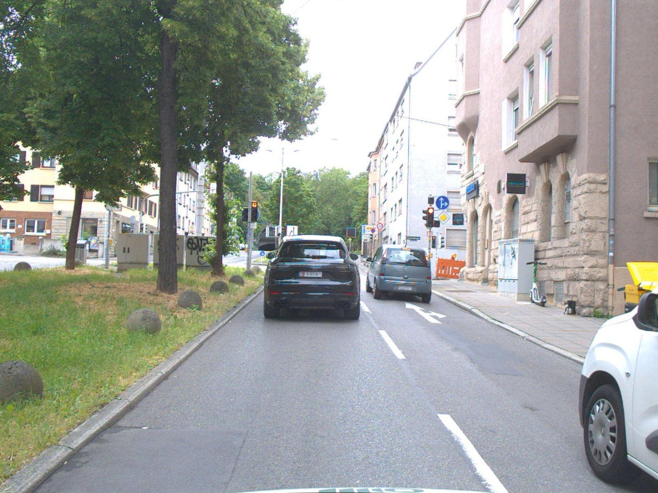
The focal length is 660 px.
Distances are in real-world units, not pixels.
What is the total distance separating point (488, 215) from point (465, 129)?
4.64 meters

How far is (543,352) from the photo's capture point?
1103cm

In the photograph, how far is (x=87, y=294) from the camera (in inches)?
527

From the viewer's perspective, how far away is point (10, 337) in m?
8.08

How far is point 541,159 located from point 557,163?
1374mm

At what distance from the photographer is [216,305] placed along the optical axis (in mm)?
13969

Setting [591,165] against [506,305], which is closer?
[591,165]

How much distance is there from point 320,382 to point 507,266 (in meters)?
15.0

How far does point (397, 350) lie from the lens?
9698mm

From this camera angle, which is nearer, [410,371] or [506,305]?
[410,371]

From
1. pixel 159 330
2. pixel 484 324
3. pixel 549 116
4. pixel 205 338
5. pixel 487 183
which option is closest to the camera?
pixel 159 330

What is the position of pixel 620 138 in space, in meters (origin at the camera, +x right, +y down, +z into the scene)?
(7.27, -2.58, 16.47)

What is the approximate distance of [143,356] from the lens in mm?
7944

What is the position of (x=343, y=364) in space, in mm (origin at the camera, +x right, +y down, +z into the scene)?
(181, 1437, 8501)

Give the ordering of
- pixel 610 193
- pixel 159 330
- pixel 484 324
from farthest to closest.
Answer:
1. pixel 610 193
2. pixel 484 324
3. pixel 159 330

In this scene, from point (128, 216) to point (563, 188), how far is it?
51967mm

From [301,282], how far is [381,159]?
204ft

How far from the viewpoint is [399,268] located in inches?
760

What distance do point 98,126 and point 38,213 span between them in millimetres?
51969

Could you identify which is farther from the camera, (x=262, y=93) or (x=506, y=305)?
(x=506, y=305)

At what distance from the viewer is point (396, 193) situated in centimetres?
5832

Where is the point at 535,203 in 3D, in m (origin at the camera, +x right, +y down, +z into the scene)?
(6.48, -1.27, 20.72)

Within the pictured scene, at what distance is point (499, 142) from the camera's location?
25.1 meters
